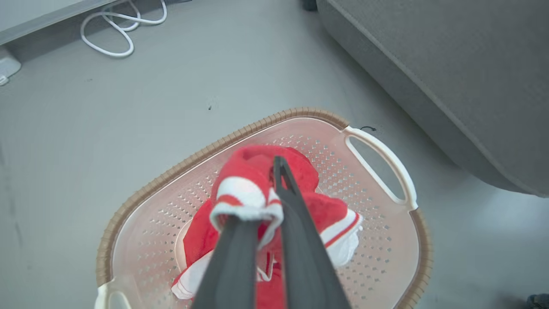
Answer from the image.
the spot at pixel column 265, row 23-the spot at pixel column 82, row 211 closer to camera	the spot at pixel column 82, row 211
the spot at pixel column 351, row 196/the spot at pixel column 129, row 101 farther from lens	the spot at pixel column 129, row 101
lens-to-spot at pixel column 334, row 82 distance	0.474 metres
the spot at pixel column 187, row 252 distance from lens	0.276 metres
